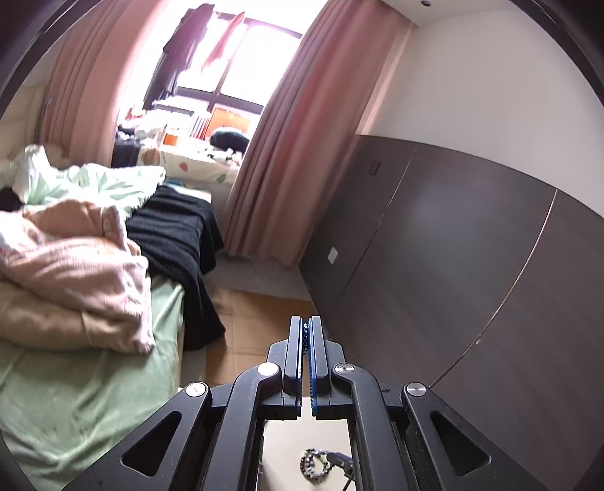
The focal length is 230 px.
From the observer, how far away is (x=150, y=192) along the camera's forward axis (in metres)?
0.924

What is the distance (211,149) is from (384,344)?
167.9 cm

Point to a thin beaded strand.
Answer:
[305, 336]

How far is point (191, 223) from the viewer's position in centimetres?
92.3

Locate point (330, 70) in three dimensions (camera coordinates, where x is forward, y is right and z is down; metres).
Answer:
(1.124, 0.171, -1.253)

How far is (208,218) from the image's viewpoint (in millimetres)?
1086

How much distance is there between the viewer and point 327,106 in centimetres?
126.8

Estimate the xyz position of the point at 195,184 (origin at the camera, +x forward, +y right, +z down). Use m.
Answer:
(1.412, -0.743, -0.535)

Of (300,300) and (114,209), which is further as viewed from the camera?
(300,300)

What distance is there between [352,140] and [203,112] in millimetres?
1278

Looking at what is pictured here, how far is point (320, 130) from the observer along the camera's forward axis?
53.34 inches

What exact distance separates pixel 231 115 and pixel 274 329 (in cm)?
196.1

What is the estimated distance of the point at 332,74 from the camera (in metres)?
1.138

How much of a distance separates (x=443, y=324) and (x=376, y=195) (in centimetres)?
77.0

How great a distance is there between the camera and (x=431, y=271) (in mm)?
783

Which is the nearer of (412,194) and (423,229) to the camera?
(423,229)

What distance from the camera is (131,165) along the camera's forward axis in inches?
45.30

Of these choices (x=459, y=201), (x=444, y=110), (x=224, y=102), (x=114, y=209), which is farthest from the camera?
(x=224, y=102)
